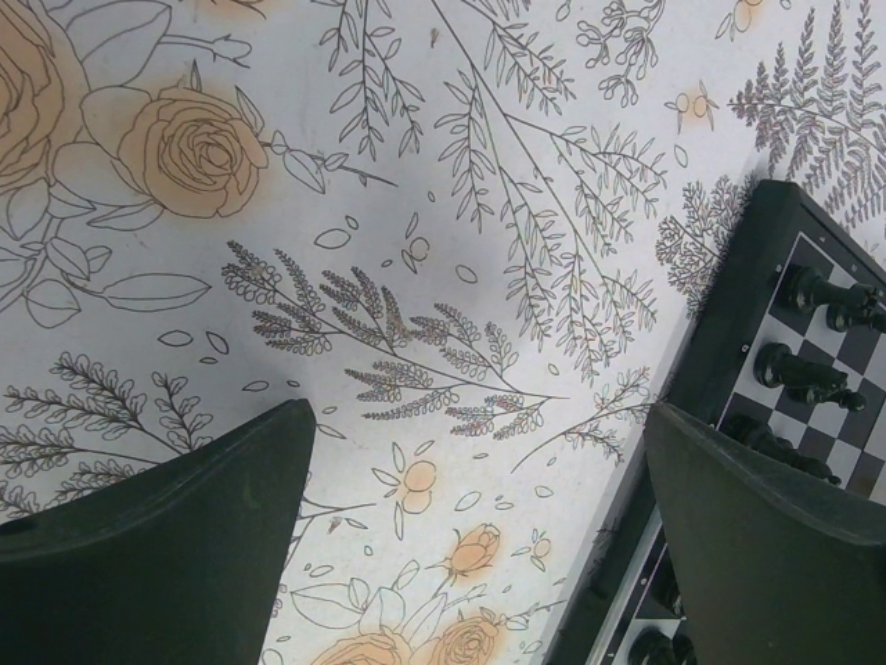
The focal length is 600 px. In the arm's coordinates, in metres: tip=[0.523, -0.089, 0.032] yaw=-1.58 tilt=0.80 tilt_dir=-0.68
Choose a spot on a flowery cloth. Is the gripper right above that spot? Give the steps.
Flowery cloth: at (375, 207)
Spot straight below the gripper: (430, 383)
Gap right in the image: about -0.014 m
Gap up in the image: about 0.050 m
Image right, in the arm's axes = (cos(yaw), sin(yaw)) = (cos(-1.58), sin(-1.58)) = (-0.009, -1.000)
Image up, in the arm's axes = (-sin(yaw), cos(yaw)) = (1.000, -0.009)
Move = gap right * image right + gap up * image up = -0.014 * (-0.009, -1.000) + 0.050 * (1.000, -0.009) = (0.050, 0.014) m
Goal = tip + move = (0.523, -0.089) + (0.050, 0.014) = (0.573, -0.075) m
Length of the move = sqrt(0.050^2 + 0.014^2) = 0.052 m
Lined up (within 0.02 m)? 0.052 >= 0.02, so no
